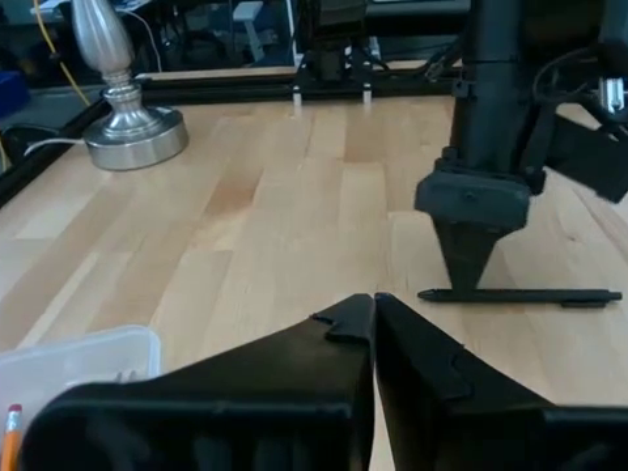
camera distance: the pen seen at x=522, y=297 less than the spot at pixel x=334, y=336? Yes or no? No
